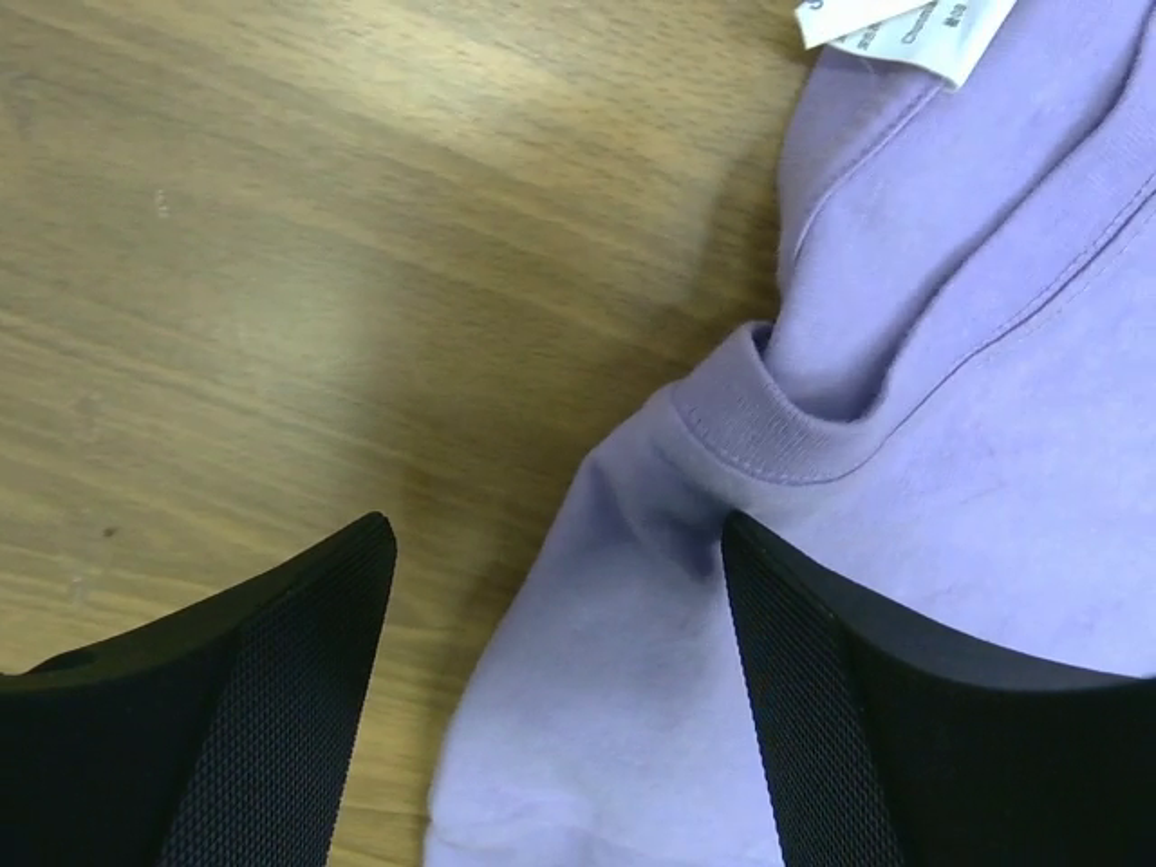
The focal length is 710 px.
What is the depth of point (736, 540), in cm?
13.8
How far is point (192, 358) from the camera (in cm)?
14.5
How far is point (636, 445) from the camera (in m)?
0.14
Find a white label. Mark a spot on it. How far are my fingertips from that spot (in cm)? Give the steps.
Where the fingertips would meet: pixel (555, 520), depth: about 14.9 cm
White label: pixel (941, 37), depth: about 12.2 cm
Forward = object depth - fingertip depth = 12.2 - 14.9 = -2.7 cm
Right of the fingertips: about 6.9 cm
Down from the fingertips: about -8.7 cm
Total distance = sqrt(forward^2 + right^2 + down^2) = sqrt((-2.7)^2 + 6.9^2 + (-8.7)^2) = 11.4 cm
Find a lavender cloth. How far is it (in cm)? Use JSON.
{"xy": [936, 425], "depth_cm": 15.2}
